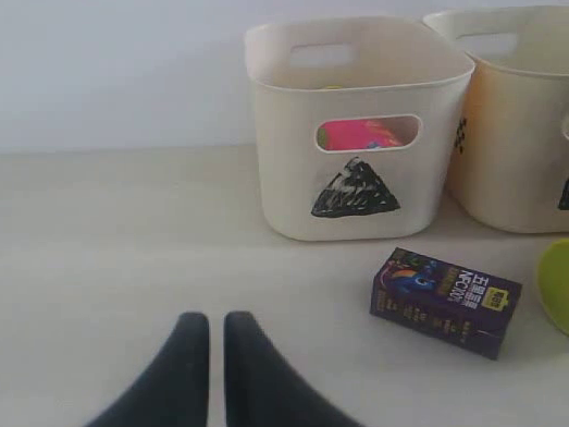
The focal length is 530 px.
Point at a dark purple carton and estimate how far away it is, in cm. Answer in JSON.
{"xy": [461, 305], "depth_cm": 35.7}
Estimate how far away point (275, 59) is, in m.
0.614
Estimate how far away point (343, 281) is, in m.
0.440
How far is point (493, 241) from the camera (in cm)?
47.3
